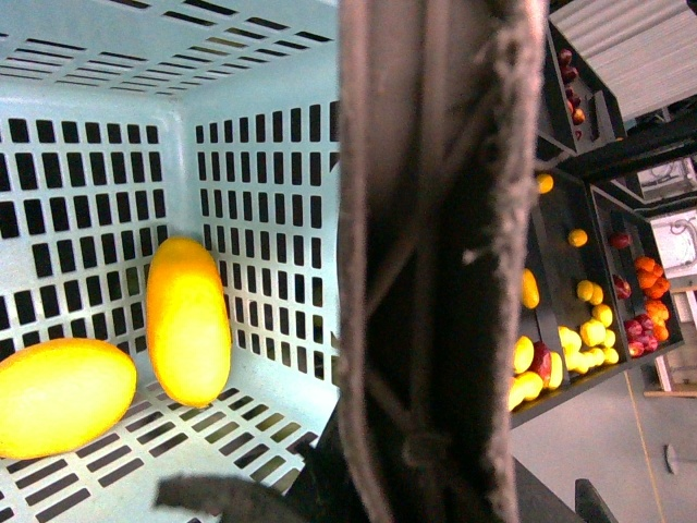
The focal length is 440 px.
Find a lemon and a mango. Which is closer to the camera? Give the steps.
Lemon: pixel (60, 396), depth ≈ 23.4 cm
Mango: pixel (187, 320), depth ≈ 27.5 cm
Depths: 23.4 < 27.5
Closer to the camera: lemon
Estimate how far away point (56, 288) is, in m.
0.272
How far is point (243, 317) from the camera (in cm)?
32.5
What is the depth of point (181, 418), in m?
0.284
